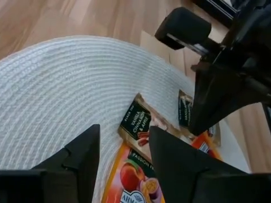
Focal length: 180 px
[request] How much approach distance remains between the fingertips and the passion fruit packet near (134, 176)?
[reply] 0.042 metres
[request] How far does the passion fruit packet near (134, 176) sit to either side of the jaws?
[reply] Right: 0.011 metres
